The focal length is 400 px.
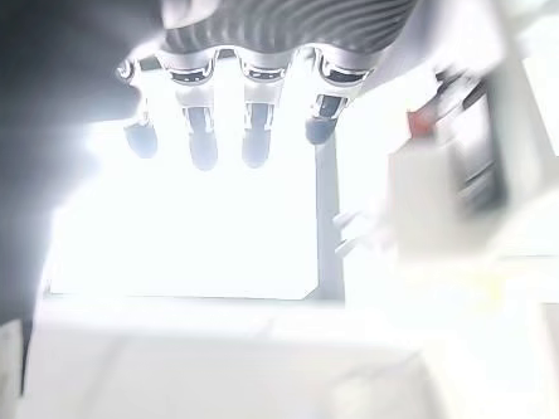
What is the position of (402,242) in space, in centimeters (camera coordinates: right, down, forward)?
(19.1, 5.4, 66.4)

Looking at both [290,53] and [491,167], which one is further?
[491,167]

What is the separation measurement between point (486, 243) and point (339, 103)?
21.49 inches

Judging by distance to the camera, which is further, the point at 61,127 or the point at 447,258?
the point at 447,258

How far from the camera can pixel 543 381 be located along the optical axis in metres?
0.365

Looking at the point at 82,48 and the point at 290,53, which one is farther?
the point at 290,53

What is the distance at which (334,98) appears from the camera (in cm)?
15.0

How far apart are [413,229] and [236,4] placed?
0.625 m

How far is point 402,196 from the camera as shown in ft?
2.268

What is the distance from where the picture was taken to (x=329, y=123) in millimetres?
167

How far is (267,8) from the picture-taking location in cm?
8.7

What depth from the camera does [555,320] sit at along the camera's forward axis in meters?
0.409

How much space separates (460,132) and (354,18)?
1.860 ft

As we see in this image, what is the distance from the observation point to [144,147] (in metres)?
0.184

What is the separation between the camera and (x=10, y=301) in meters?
0.058

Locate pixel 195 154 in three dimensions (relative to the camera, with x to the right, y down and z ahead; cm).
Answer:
(-3.3, -2.1, 15.1)

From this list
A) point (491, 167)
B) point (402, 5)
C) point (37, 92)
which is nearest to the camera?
point (37, 92)

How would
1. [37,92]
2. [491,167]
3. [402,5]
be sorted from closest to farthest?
[37,92] < [402,5] < [491,167]

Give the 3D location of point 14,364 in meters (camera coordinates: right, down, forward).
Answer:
(-0.045, 0.026, 0.062)

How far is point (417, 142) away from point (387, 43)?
0.648 meters

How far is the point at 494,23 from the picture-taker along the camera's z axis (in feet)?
1.970

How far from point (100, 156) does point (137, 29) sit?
0.022 metres
